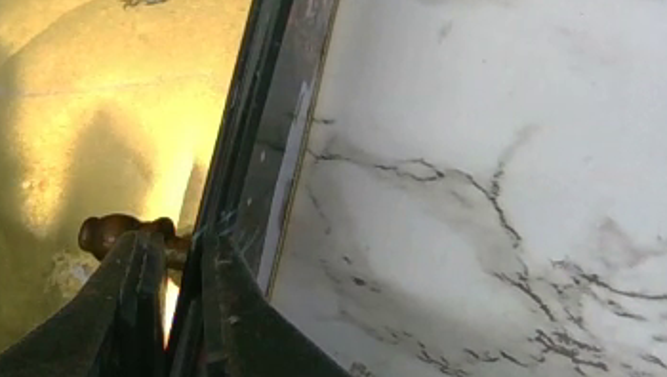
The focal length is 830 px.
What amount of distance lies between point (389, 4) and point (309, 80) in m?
0.03

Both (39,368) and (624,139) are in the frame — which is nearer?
(39,368)

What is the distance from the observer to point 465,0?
203mm

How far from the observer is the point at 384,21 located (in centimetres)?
20.5

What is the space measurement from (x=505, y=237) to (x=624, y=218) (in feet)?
0.08

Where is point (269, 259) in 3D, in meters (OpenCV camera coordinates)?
(-0.015, 0.016, 0.187)

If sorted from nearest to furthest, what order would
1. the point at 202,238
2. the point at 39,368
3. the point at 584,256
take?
the point at 39,368
the point at 202,238
the point at 584,256

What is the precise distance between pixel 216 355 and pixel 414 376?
4.21 inches

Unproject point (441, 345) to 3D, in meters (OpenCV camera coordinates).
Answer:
(0.023, 0.034, 0.190)

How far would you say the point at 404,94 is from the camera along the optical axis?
201 mm

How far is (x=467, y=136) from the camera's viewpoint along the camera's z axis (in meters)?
0.20

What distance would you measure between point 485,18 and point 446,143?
32 mm

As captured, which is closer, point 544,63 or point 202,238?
point 202,238

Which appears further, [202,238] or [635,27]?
[635,27]

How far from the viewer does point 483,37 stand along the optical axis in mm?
201

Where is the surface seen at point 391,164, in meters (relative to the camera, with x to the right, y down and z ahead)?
(0.013, -0.006, 0.199)

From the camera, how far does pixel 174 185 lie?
0.651ft

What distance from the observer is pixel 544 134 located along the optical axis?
195 millimetres

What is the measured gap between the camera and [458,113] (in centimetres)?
19.9

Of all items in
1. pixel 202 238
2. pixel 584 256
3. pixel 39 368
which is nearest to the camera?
pixel 39 368

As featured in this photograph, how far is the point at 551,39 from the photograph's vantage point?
0.653ft

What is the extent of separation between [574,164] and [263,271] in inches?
2.87

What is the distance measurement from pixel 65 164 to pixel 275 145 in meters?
0.06
